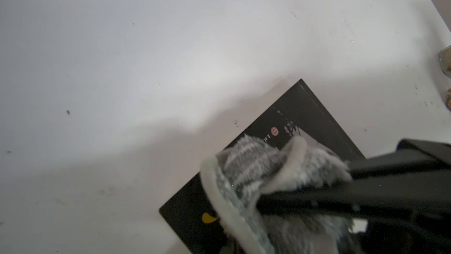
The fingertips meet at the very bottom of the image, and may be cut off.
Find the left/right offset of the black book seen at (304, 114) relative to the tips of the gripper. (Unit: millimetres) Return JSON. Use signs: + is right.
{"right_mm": 57}

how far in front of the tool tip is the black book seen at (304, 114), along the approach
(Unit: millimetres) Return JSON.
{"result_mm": 76}

